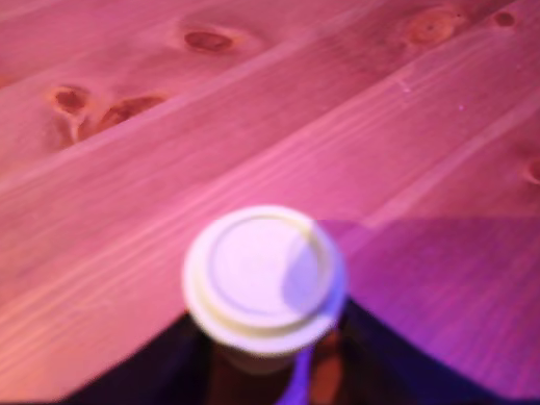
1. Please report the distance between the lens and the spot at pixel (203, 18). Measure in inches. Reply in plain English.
The estimated depth of the spot at pixel (203, 18) from the camera is 9.7in.
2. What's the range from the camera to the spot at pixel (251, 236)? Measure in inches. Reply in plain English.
Measured from the camera, the spot at pixel (251, 236) is 4.4in away.
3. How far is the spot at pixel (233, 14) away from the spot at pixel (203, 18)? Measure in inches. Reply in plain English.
distance from the spot at pixel (233, 14) to the spot at pixel (203, 18) is roughly 0.6in
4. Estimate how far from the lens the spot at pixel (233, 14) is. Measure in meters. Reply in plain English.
The camera is separated from the spot at pixel (233, 14) by 0.251m.
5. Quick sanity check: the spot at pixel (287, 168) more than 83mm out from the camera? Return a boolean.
true
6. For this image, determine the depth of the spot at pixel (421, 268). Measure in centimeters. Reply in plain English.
The range from the camera to the spot at pixel (421, 268) is 16.3cm.
